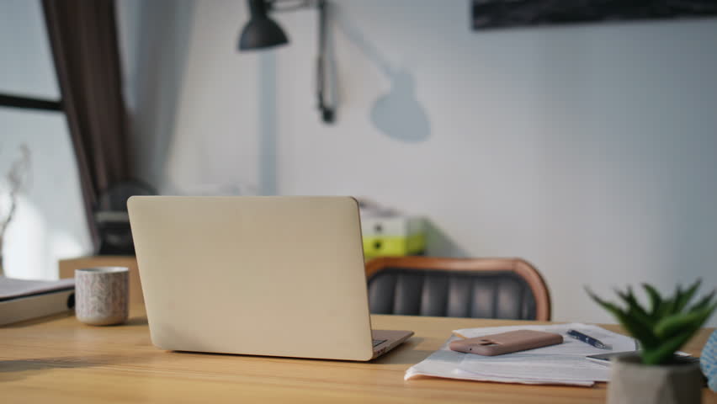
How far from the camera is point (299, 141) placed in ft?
11.1

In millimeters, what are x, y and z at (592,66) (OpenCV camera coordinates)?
(1049, -605, 3016)

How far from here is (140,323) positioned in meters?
1.26

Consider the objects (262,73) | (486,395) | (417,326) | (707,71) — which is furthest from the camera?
(262,73)

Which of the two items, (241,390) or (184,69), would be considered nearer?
(241,390)

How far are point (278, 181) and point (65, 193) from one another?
1.02m

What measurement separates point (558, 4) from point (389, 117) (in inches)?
36.1

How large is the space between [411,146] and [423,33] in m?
0.54

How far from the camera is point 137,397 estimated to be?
30.7 inches

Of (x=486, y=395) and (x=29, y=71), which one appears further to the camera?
(x=29, y=71)

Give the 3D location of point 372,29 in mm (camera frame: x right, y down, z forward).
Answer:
(68, -843, 3281)

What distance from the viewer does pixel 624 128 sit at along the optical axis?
2.98 metres

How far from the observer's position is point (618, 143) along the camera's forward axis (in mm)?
2988

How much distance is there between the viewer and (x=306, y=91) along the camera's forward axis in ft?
11.1

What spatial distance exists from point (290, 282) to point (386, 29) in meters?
2.55

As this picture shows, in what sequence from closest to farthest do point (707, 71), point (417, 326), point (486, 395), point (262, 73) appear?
point (486, 395) → point (417, 326) → point (707, 71) → point (262, 73)

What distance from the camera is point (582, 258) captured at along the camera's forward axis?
3.04m

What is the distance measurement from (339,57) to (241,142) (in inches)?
26.3

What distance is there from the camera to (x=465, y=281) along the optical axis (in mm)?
1538

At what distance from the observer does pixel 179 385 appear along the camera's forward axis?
2.73 feet

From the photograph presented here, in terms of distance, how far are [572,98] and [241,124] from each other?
162 centimetres

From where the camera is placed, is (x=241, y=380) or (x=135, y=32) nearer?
(x=241, y=380)

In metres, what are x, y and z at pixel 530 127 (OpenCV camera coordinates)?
(0.79, -0.34, 3.08)
